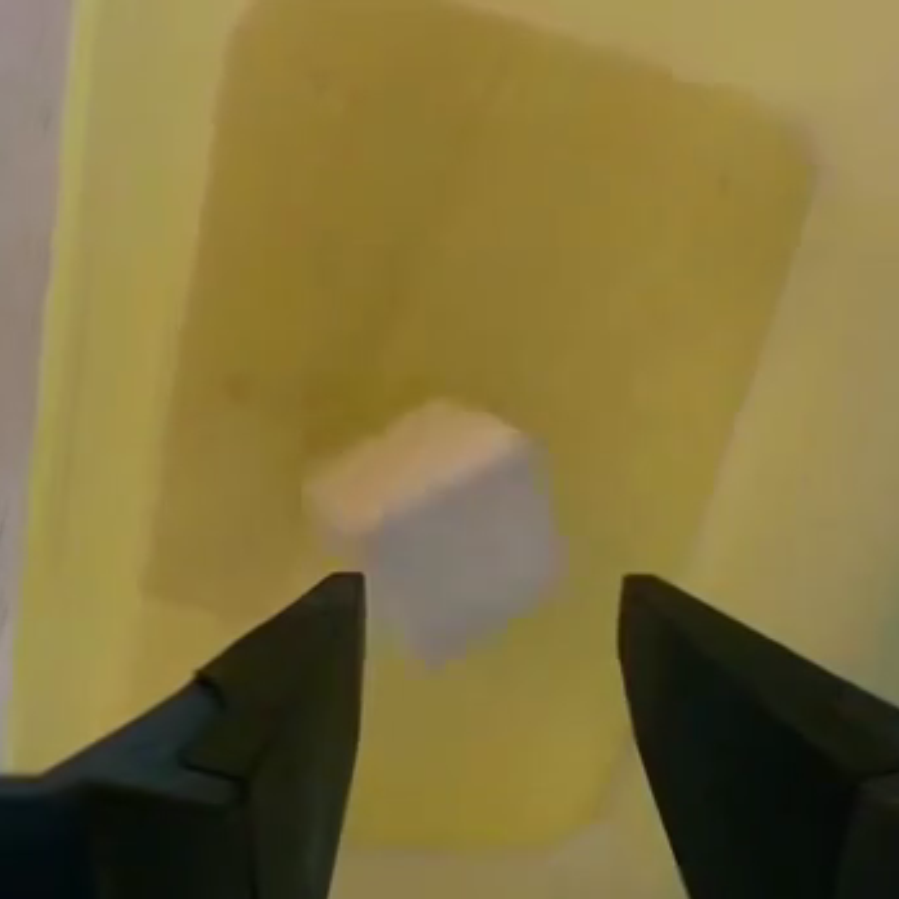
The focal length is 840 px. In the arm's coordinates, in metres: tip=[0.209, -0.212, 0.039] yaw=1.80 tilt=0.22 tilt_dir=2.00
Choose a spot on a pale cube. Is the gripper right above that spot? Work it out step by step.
Pale cube: at (441, 526)
Where the gripper would land: (467, 554)
Offset right in the picture ≈ -0.004 m
Offset up in the picture ≈ 0.005 m
Picture right, in the arm's axes = (cos(yaw), sin(yaw)) = (cos(1.80), sin(1.80)) = (-0.227, 0.974)
Picture up, in the arm's axes = (-sin(yaw), cos(yaw)) = (-0.974, -0.227)
Move = offset right × picture right + offset up × picture up = -0.004 × (-0.227, 0.974) + 0.005 × (-0.974, -0.227) = (-0.004, -0.005) m
Target = tip + move = (0.209, -0.212) + (-0.004, -0.005) = (0.205, -0.217) m
Length of the move = √((-0.004)² + (-0.005)²) = 0.006 m
Lined up (within 0.02 m)? 0.006 < 0.02, so yes
